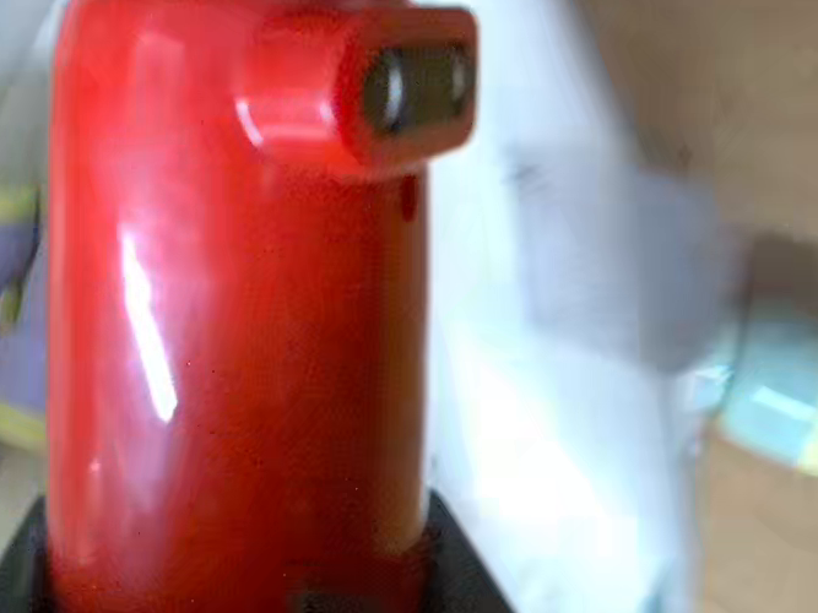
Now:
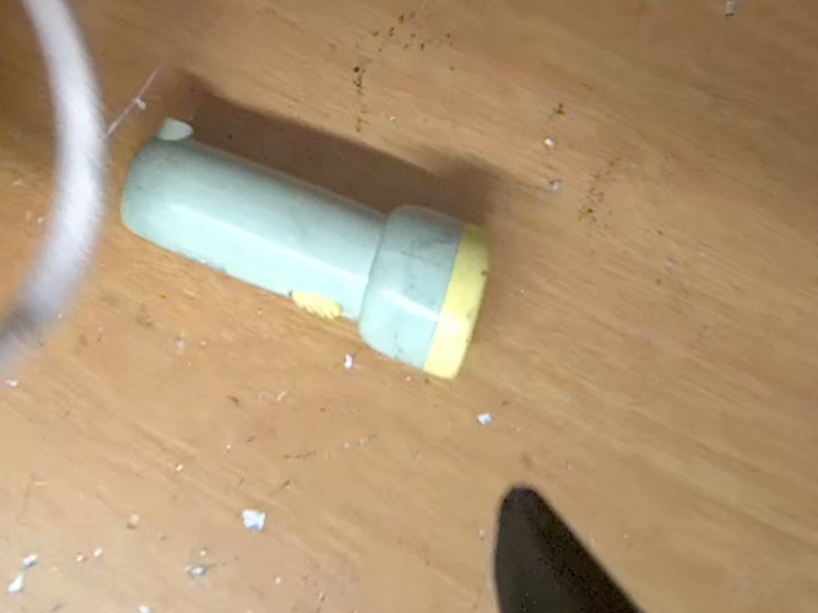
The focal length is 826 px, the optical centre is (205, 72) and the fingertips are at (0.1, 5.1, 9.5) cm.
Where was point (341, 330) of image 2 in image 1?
[698, 419]
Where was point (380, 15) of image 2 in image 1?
[703, 102]
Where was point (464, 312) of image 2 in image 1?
out of view
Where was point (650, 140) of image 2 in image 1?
out of view
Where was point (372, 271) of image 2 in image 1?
[734, 365]
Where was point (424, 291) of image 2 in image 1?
[797, 389]
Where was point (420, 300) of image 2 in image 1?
[791, 398]
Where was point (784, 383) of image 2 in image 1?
out of view
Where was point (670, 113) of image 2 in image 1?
out of view
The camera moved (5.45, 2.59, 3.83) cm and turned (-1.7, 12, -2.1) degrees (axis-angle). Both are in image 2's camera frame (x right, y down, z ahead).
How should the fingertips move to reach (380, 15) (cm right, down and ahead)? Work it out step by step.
Match in image 1: (703, 102)
Lens distortion: small
With the camera's turn undone = (703, 102) rotated by (1.7, -12, 2.1) degrees = (490, 89)
Disparity in x = 490 - 380 = 110 px
Pixels from centre = 490 - 205 = 285 px
Depth = (focal length · move right - pixels from centre · move ahead) / disparity = (826 · 5.45 - 285 · 3.83) / 110 = (4501.7 - 1091.55) / 110 = 3410.15 / 110 = 31.0 cm
Right of the camera = (x - centre x) · depth / focal length = (380 - 205) · 31.0 / 826 = 6.6 cm
Down from the camera = (y - centre y) · depth / focal length = (15 - 72) · 31.0 / 826 = -2.1 cm
From the fingertips = (right, down, depth) - fingertips = (6.6, -2.1, 31.0) - (0.1, 5.1, 9.5) = (6.5, -7.2, 21.5) cm
Between the fingers? no
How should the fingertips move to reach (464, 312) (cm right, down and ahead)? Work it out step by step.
Match in image 1: out of view, so can't triangulate
Depth by eye ≈ 24.0 cm
Right of the camera ≈ 7.5 cm
Down from the camera ≈ 6.5 cm
From the fingertips = (right, down, depth) - fingertips = (7.5, 6.5, 24.0) - (0.1, 5.1, 9.5) = (7.4, 1.4, 14.5) cm
Between the fingers? no
